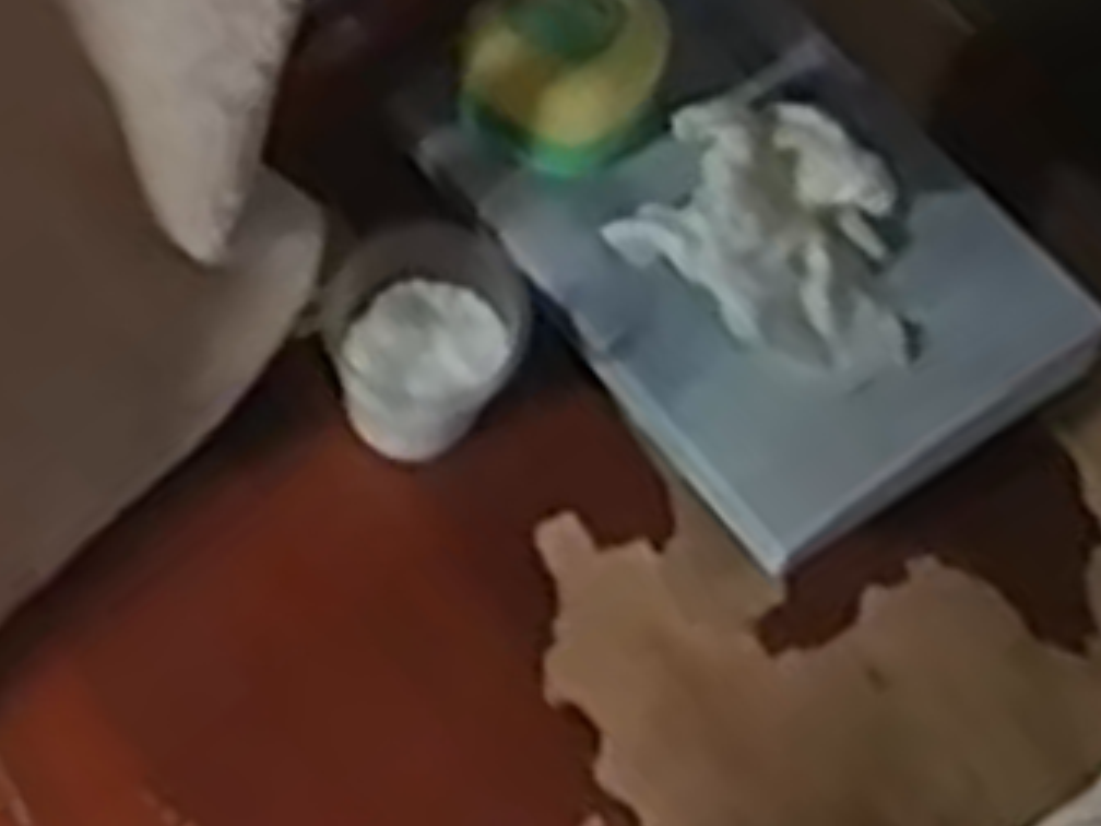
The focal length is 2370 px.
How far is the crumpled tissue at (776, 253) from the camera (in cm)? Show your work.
Edge pixels: (680, 110), (911, 359)
Physical size: about 11.0 cm
Size in the image = sqrt((911 - 680)^2 + (359 - 110)^2) = 340 px
Distance = focal length * physical size / size in the image = 2370 * 11.0 / 340 = 76.7 cm
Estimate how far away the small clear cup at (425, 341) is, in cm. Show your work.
Edge pixels: (425, 219), (425, 463)
Physical size: about 8.1 cm
Size in the image = 463 - 219 = 244 px
Distance = focal length * physical size / size in the image = 2370 * 8.1 / 244 = 78.7 cm
